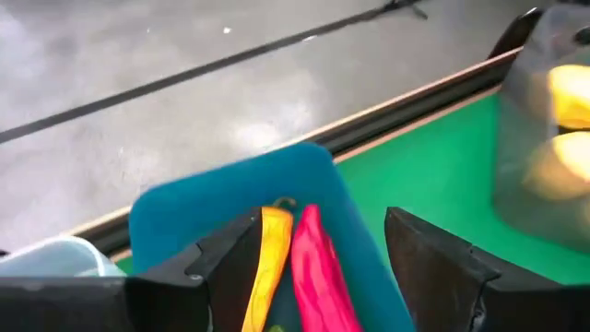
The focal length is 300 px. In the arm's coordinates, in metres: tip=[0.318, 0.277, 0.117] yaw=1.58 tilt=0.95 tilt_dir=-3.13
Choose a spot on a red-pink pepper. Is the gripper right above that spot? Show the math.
Red-pink pepper: pixel (317, 267)
Where the gripper would land: (315, 281)
Gap right in the picture ≈ 0.001 m
Gap up in the picture ≈ 0.007 m
Picture right, in the arm's axes = (cos(yaw), sin(yaw)) = (cos(1.58), sin(1.58)) = (-0.009, 1.000)
Picture up, in the arm's axes = (-sin(yaw), cos(yaw)) = (-1.000, -0.009)
Move = gap right × picture right + gap up × picture up = 0.001 × (-0.009, 1.000) + 0.007 × (-1.000, -0.009) = (-0.007, 0.001) m
Goal = tip + move = (0.318, 0.277) + (-0.007, 0.001) = (0.311, 0.278) m
Length of the move = √((-0.007)² + 0.001²) = 0.007 m
Lined up (within 0.02 m)? 0.007 < 0.02, so yes
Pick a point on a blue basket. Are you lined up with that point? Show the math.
Blue basket: pixel (184, 207)
Where the gripper would land: (315, 281)
Gap right in the picture ≈ -0.095 m
Gap up in the picture ≈ 0.054 m
Picture right, in the arm's axes = (cos(yaw), sin(yaw)) = (cos(1.58), sin(1.58)) = (-0.009, 1.000)
Picture up, in the arm's axes = (-sin(yaw), cos(yaw)) = (-1.000, -0.009)
Move = gap right × picture right + gap up × picture up = -0.095 × (-0.009, 1.000) + 0.054 × (-1.000, -0.009) = (-0.053, -0.095) m
Goal = tip + move = (0.318, 0.277) + (-0.053, -0.095) = (0.265, 0.182) m
Length of the move = √((-0.053)² + (-0.095)²) = 0.109 m
Lined up (within 0.02 m)? 0.109 ≥ 0.02, so no
